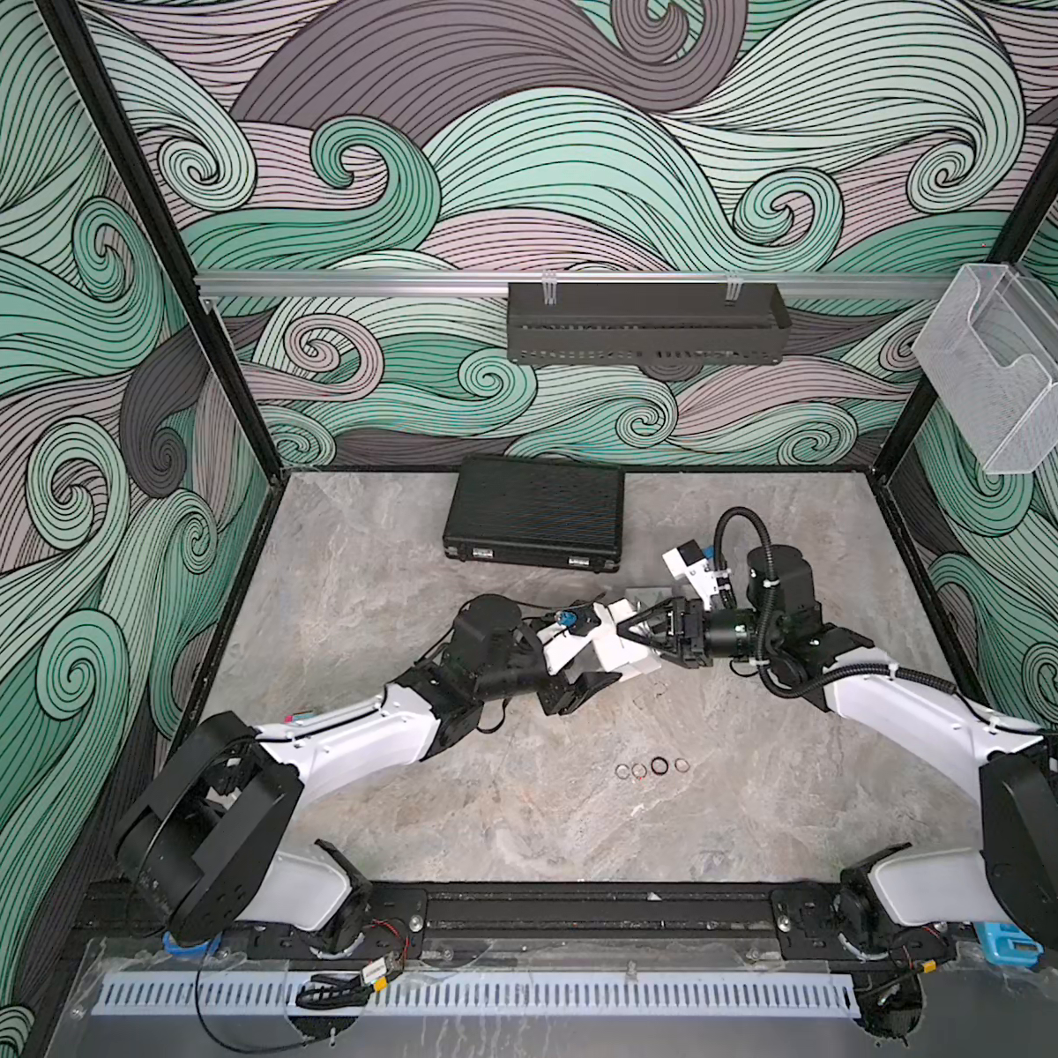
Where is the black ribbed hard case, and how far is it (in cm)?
(528, 522), 112.5 cm
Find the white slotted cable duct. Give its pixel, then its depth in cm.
(469, 994), 70.9 cm
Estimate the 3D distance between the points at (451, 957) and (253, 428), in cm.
90.7
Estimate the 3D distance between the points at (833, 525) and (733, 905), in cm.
66.7
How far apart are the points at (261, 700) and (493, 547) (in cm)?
41.3
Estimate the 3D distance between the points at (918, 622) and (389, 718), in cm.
85.6
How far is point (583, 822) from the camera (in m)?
0.826
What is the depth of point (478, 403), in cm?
116.7
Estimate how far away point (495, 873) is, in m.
0.788
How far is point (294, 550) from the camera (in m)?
1.120
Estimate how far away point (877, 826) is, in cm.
82.5
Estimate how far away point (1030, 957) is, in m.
0.705
